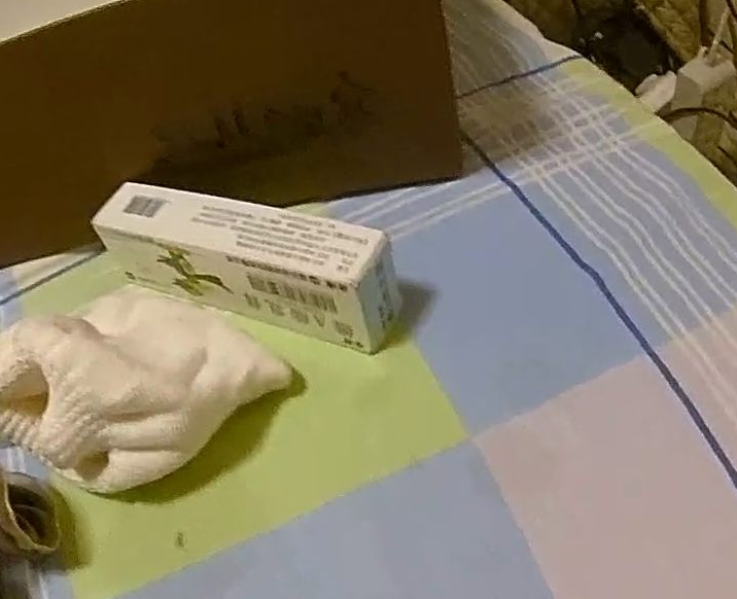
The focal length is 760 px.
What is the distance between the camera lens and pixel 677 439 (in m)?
0.243

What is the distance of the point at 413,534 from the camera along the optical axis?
0.237m

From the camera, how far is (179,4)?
0.852 ft

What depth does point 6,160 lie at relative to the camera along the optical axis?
0.304 meters

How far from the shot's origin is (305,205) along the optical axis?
13.59 inches

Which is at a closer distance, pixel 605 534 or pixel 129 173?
pixel 605 534

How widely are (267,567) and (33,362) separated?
0.104m

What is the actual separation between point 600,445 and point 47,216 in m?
0.255

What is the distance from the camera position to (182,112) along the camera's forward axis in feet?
0.981

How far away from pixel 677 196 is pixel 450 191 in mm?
100

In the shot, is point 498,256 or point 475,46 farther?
point 475,46

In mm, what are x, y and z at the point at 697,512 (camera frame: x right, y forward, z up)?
(108, 226, -61)

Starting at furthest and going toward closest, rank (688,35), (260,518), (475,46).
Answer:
(688,35) > (475,46) > (260,518)

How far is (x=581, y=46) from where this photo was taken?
0.839 metres

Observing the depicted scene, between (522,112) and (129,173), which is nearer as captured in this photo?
(129,173)

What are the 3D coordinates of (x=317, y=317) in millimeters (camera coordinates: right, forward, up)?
(-19, 284, -7)

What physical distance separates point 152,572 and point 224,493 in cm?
3.7

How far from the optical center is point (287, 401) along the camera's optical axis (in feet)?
0.915

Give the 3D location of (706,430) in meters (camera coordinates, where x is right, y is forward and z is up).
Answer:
(0.117, 0.244, -0.038)

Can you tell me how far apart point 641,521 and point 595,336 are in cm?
7.3

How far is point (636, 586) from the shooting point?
21.4 centimetres

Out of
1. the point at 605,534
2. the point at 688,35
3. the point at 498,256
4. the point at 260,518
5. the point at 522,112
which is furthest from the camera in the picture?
the point at 688,35
